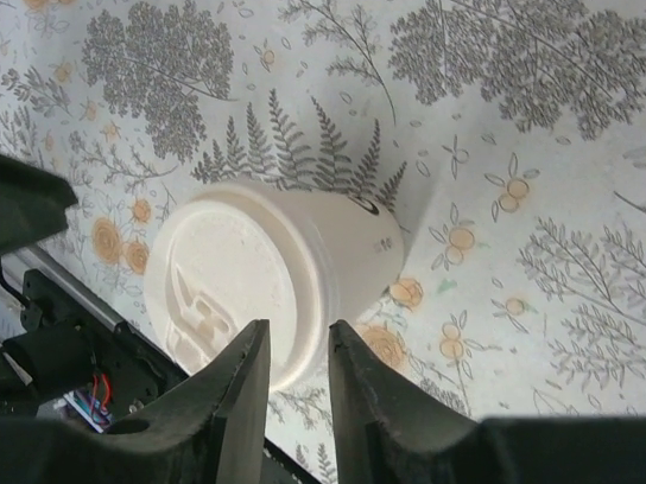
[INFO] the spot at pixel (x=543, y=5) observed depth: 23.4 cm
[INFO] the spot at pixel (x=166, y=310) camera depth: 21.3 cm
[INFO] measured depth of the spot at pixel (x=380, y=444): 6.1 cm
